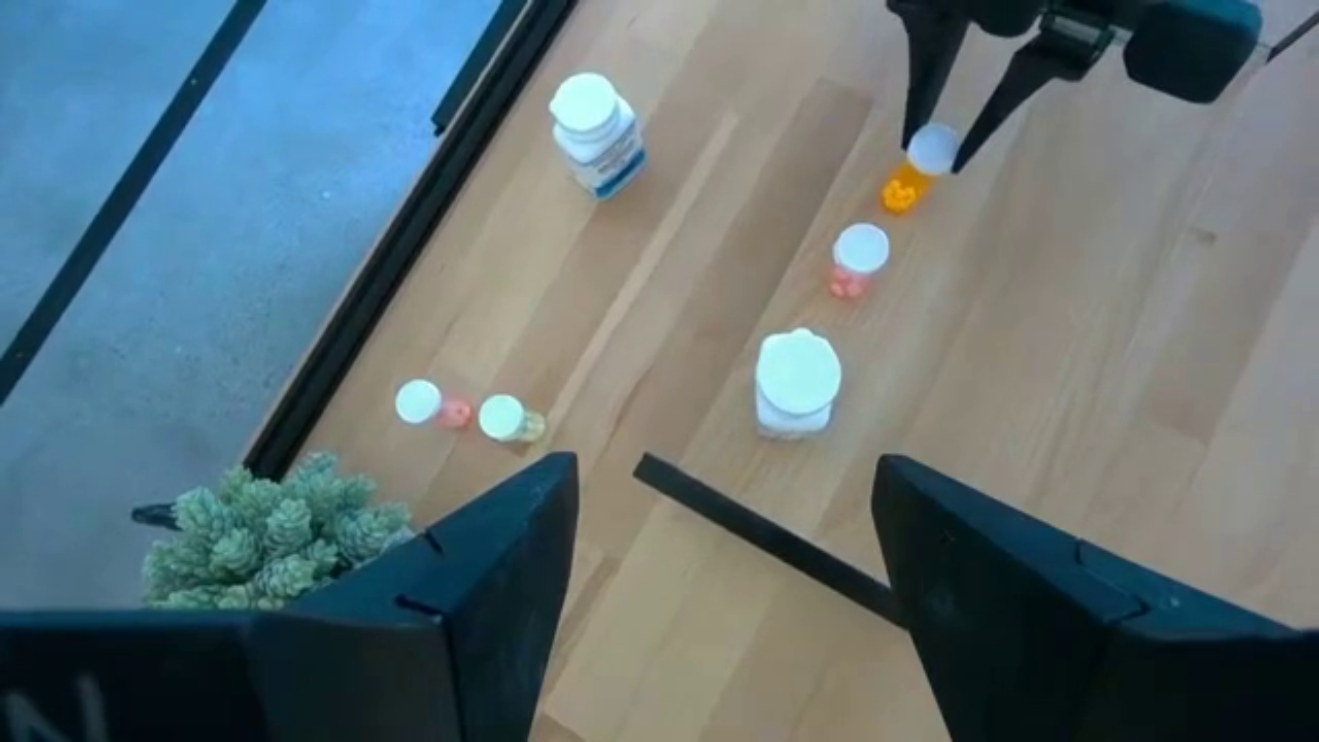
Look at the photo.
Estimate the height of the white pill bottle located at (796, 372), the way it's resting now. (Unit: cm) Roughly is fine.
About 8cm

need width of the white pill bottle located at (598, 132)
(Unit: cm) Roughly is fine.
About 5cm

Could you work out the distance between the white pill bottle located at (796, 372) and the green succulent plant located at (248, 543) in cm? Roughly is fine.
About 29cm

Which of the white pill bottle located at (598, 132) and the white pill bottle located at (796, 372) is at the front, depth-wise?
The white pill bottle located at (796, 372)

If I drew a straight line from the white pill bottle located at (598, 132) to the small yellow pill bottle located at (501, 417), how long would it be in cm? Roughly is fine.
About 18cm

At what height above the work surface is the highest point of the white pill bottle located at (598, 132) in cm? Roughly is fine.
About 4cm

